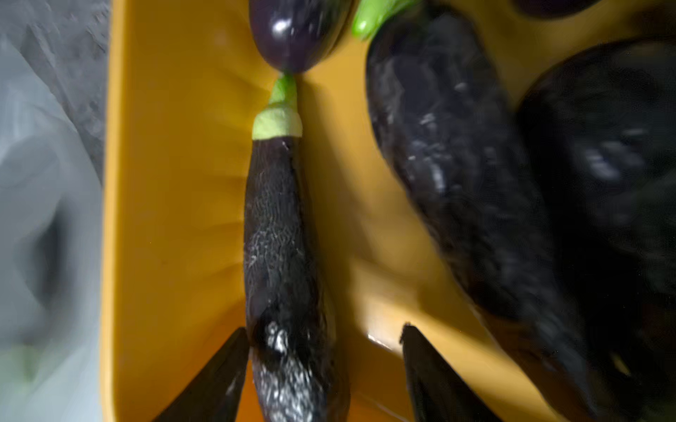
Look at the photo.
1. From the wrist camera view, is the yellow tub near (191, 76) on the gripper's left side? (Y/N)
Y
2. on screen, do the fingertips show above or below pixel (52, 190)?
below
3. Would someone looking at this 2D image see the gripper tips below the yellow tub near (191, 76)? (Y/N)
Y
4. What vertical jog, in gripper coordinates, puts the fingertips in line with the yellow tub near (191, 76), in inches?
up by 3.5 in
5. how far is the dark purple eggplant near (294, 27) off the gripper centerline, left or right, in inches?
left by 0.5 in
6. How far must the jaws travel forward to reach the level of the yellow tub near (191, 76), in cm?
4.3 cm
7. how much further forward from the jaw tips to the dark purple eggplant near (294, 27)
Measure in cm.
4.7 cm
